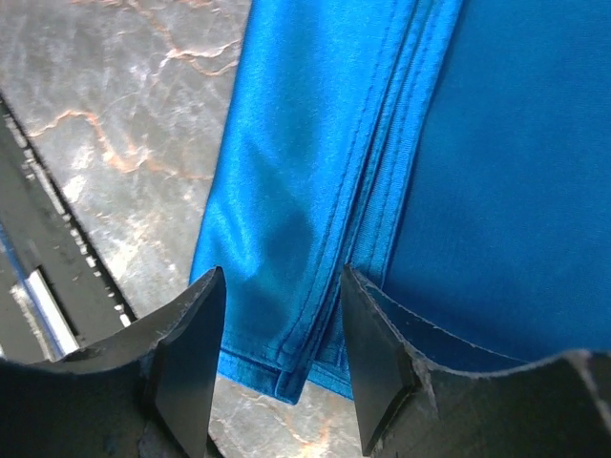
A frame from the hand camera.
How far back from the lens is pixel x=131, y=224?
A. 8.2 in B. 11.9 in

A. 8.2 in

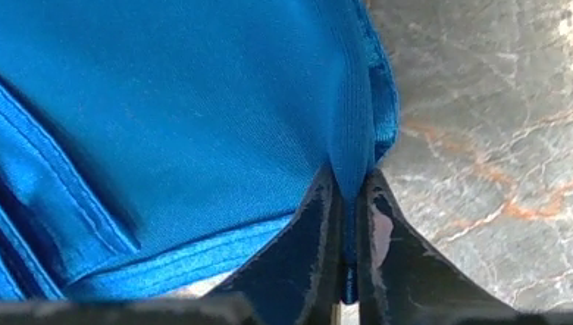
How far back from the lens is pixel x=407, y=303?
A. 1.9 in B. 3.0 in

B. 3.0 in

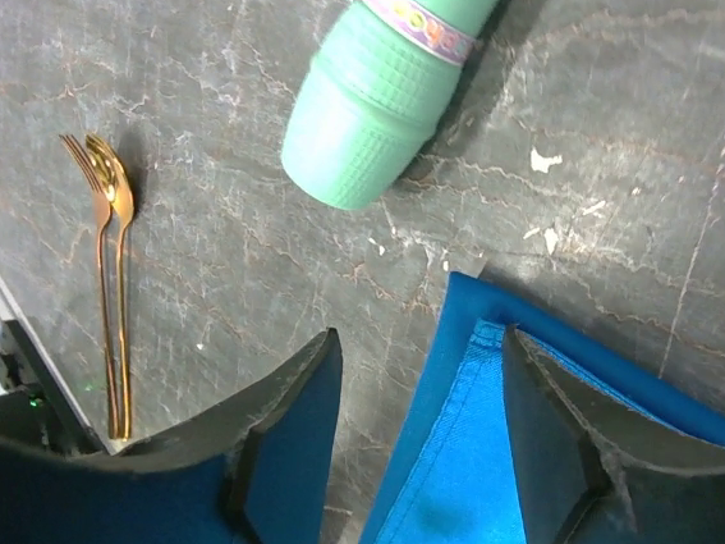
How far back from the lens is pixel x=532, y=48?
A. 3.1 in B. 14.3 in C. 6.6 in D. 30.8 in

C. 6.6 in

